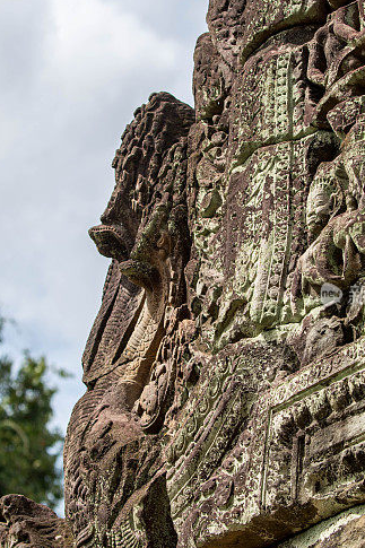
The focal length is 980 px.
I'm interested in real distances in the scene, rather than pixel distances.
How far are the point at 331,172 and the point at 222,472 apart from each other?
3.26 feet

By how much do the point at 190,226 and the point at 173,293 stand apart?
263 mm

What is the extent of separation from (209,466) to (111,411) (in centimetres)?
83

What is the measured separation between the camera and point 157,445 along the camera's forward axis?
3.41m

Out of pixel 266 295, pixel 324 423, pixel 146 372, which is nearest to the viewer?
pixel 324 423

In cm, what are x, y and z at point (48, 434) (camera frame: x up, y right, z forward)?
(-182, -152, 1107)

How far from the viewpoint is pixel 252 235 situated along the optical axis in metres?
3.26

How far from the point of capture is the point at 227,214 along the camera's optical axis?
3470mm

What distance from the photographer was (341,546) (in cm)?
242

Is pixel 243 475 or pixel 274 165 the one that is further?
pixel 274 165

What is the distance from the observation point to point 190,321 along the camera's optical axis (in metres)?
3.64

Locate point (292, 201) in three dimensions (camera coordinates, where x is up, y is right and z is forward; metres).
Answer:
(0.24, 0.36, 3.19)

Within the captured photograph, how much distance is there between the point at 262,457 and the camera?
2.72m

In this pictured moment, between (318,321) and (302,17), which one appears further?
(302,17)

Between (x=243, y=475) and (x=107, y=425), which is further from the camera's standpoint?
(x=107, y=425)

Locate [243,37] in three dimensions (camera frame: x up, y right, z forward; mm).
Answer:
(916, 237, 3809)

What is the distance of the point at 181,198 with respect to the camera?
382 centimetres

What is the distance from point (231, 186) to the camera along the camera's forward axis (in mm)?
3505

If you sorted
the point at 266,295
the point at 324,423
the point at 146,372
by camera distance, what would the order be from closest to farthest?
1. the point at 324,423
2. the point at 266,295
3. the point at 146,372

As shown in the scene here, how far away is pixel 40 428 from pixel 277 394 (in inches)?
340

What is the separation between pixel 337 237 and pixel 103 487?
1.21 m

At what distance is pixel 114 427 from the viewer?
3577 millimetres

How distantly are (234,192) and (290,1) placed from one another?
28.9 inches
